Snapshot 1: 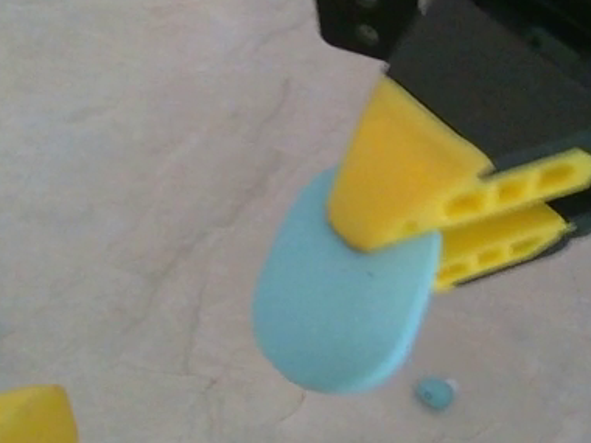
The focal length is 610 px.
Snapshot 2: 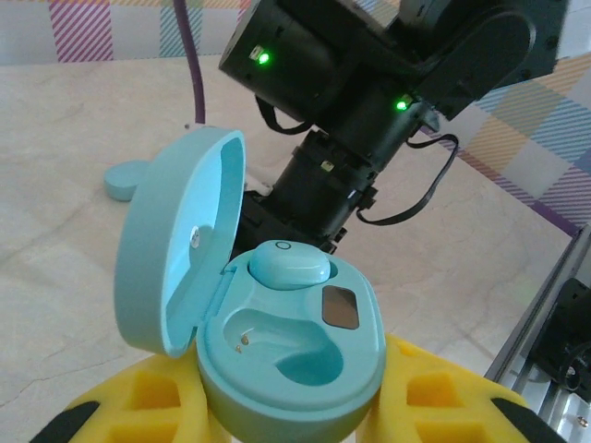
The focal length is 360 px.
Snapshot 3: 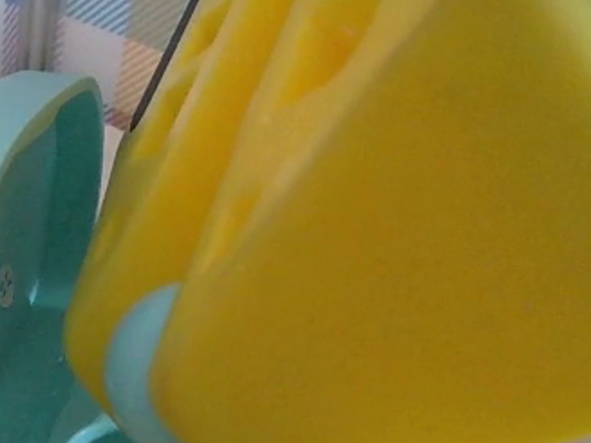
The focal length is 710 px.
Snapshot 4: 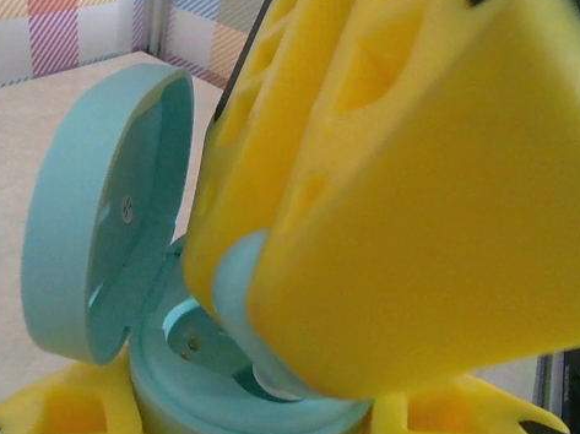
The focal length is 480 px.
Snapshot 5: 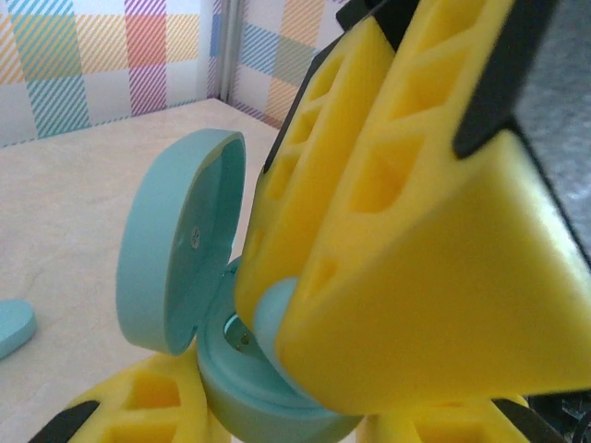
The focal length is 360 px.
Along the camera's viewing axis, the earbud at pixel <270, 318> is 5.5 centimetres out.
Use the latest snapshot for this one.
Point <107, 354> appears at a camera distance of 31.8 centimetres.
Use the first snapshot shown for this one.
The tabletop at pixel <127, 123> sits 49.5 centimetres from the camera.
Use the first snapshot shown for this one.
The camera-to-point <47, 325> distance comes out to 38.0 centimetres.
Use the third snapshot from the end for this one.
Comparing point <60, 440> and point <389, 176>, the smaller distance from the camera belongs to point <389, 176>.
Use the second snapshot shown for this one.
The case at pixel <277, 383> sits 6.2 centimetres from the camera.
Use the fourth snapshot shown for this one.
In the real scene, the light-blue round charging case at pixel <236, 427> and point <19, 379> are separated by 33.0 centimetres, point to point.
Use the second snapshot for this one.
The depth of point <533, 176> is 70.6 centimetres.
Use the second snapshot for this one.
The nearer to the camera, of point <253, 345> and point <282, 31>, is point <253, 345>.
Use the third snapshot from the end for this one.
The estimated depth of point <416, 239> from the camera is 4.1 centimetres.
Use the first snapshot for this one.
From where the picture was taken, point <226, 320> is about 39.9 centimetres away.
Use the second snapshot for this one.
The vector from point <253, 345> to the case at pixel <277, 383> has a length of 1.5 centimetres.
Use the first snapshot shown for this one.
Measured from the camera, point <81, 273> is 40.5 centimetres away.
